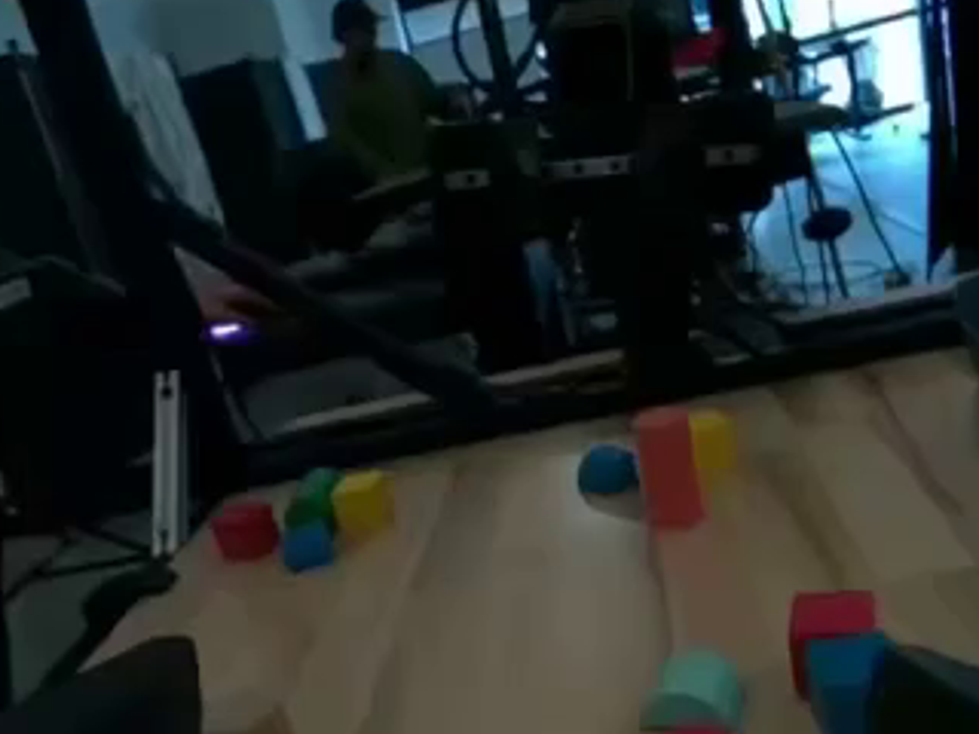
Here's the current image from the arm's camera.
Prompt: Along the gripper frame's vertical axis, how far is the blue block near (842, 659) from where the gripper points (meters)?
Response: 0.115m down

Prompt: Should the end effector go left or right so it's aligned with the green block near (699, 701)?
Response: right

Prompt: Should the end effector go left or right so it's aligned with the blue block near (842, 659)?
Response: right

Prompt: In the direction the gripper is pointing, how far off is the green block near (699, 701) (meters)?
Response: about 0.227m

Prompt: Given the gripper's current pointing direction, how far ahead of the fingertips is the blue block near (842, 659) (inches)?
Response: about 8.3in

